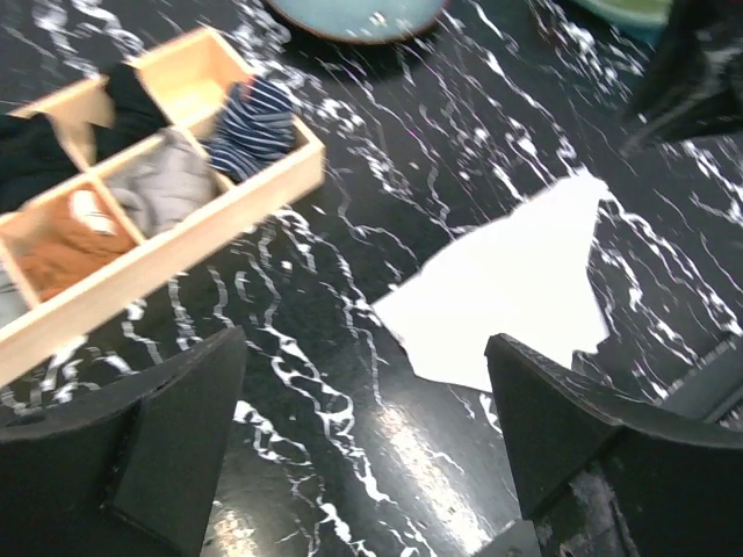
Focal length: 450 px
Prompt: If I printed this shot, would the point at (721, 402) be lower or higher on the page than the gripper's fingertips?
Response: lower

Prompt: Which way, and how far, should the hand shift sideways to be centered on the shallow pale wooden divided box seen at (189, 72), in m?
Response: left: 0.167 m

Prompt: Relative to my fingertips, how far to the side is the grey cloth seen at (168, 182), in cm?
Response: left: 14.9 cm

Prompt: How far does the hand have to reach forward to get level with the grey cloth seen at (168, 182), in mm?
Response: 187 mm

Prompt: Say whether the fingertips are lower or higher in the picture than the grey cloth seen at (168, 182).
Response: lower

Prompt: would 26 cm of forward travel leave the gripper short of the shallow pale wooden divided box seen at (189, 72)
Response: yes

